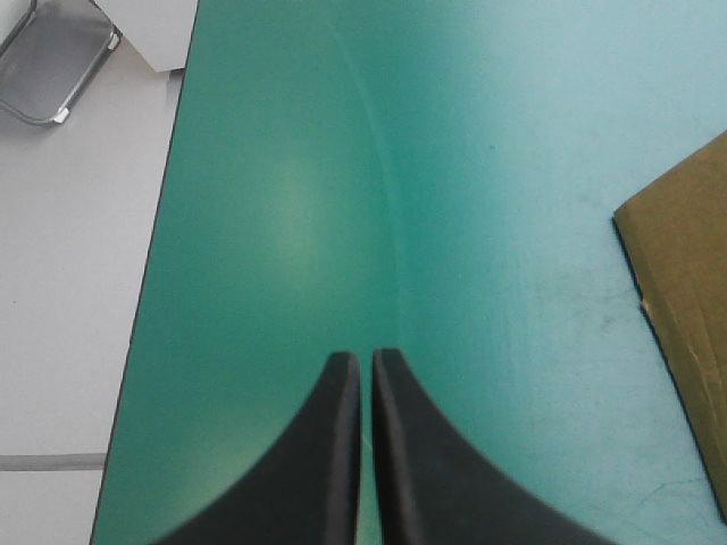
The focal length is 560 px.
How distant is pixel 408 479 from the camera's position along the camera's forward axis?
0.235 ft

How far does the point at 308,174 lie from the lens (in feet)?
1.29

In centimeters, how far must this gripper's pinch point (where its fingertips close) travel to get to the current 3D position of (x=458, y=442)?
4.0

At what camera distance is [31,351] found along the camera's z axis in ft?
2.45

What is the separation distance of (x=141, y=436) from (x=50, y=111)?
0.78 m

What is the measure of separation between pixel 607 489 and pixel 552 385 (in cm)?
5.7

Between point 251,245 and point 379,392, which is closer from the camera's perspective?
point 379,392

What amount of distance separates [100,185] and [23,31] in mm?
409

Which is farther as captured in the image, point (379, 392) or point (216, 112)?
point (216, 112)

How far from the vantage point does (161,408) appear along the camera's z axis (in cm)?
32.8

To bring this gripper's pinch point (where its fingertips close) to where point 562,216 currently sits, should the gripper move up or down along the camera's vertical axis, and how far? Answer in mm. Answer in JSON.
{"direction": "up", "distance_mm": 49}

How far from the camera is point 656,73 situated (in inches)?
14.57

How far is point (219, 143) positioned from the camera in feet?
1.31

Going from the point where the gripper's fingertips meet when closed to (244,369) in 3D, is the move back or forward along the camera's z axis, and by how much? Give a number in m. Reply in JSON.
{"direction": "forward", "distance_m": 0.213}

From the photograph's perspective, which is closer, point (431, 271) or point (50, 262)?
point (431, 271)

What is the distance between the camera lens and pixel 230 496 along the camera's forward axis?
0.07m

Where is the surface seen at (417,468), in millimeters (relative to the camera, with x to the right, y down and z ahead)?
(8, 29, 74)

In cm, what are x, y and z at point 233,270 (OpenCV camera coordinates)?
(-8.1, 1.7, 36.1)

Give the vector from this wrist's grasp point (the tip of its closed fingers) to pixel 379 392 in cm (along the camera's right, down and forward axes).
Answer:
(0.2, -0.6, -2.3)

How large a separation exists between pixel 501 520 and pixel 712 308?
0.30 meters

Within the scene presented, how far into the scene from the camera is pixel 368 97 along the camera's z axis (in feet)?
1.36

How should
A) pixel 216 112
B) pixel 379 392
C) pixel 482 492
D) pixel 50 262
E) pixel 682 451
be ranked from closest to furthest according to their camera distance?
pixel 482 492 → pixel 379 392 → pixel 682 451 → pixel 216 112 → pixel 50 262

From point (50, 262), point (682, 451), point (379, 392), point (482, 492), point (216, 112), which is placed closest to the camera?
point (482, 492)

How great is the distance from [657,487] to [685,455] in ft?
0.07

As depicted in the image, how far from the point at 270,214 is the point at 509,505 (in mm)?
328

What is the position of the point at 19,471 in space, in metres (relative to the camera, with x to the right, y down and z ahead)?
(-0.412, 0.277, 0.689)

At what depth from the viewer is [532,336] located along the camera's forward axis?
12.86 inches
